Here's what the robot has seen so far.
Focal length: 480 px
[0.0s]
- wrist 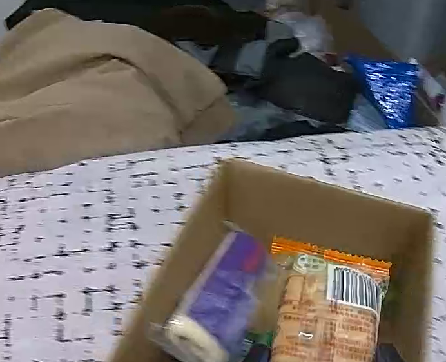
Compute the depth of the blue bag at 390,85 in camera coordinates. 109.1 cm
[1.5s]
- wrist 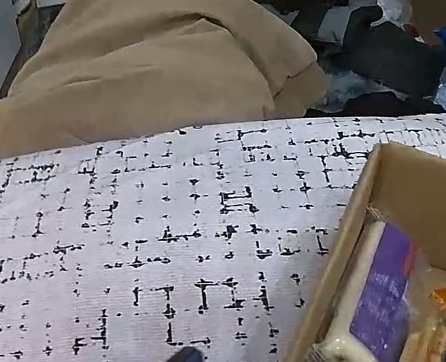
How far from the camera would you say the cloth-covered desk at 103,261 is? 32.6 cm
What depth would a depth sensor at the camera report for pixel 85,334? 28.6 cm
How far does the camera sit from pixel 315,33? 124.0 cm
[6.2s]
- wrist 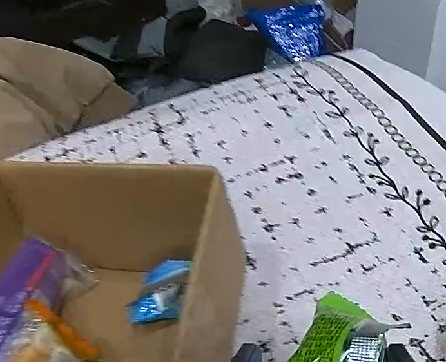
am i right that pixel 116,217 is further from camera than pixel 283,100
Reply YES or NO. NO
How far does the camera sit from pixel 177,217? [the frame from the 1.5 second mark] 35.1 cm
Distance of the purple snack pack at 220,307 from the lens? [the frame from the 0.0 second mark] 27.9 cm
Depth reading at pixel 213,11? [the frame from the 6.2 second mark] 155.3 cm
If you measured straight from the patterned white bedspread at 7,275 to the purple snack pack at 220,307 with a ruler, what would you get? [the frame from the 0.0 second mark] 19.6 cm
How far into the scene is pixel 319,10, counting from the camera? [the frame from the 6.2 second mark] 103.8 cm
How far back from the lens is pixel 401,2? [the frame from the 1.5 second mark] 152.9 cm
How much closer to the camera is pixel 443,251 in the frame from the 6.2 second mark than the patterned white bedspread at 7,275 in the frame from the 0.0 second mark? 6.8 cm
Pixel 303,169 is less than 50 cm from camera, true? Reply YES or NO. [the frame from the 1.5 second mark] YES
